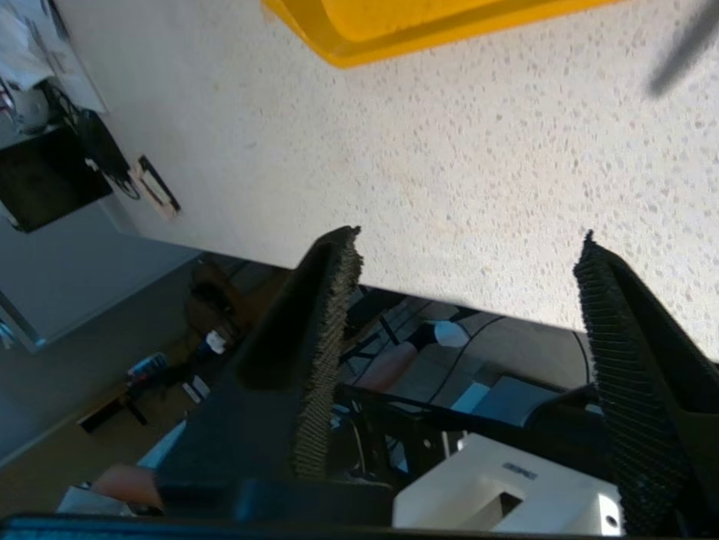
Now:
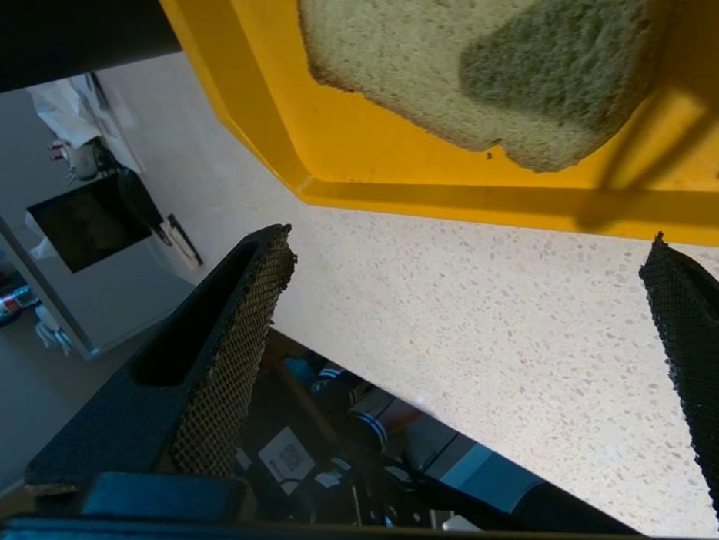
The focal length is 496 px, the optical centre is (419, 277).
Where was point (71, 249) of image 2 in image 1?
[23, 206]
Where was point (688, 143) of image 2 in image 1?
out of view
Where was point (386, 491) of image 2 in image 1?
[389, 423]
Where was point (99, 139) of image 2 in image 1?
[51, 82]
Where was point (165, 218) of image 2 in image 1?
[134, 162]
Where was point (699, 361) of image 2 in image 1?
on the gripper
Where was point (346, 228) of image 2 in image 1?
[379, 97]
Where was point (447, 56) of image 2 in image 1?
out of view
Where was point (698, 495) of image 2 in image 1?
out of view
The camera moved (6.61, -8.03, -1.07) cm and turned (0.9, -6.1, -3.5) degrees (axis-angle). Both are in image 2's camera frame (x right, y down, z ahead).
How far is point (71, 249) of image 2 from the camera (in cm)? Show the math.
Match in image 1: (23, 206)
Lens distortion: small
Corrected for the turn = (23, 206) rotated by (-0.9, 6.1, 3.5) degrees = (108, 198)
Shift in y = 198 − 249 = -51 px
Pixels from centre = 198 − 277 = -79 px
Depth = (focal length × move down − pixels from centre × move ahead) / shift = (496 × (-8.03) − (-79) × (-1.07)) / (-51) = (-3982.88 − 84.53) / (-51) = -4067.41 / (-51) = 79.8 cm
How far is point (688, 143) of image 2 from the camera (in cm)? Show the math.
Match in image 1: out of view, so can't triangulate
Depth ≈ 14.4 cm
